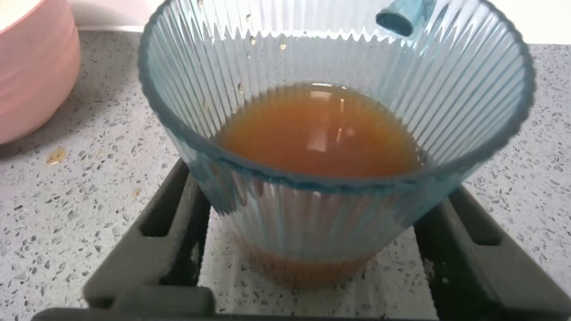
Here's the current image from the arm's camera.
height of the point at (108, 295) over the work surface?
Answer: Its height is 74 millimeters.
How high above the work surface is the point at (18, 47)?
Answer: It's 62 millimeters up.
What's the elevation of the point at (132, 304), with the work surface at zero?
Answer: Its height is 76 millimeters.
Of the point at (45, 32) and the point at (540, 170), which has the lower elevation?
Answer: It's the point at (540, 170).
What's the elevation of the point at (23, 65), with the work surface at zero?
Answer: Its height is 54 millimeters.
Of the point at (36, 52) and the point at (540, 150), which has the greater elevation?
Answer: The point at (36, 52) is higher.
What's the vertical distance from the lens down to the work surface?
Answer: The camera is at 143 millimeters.
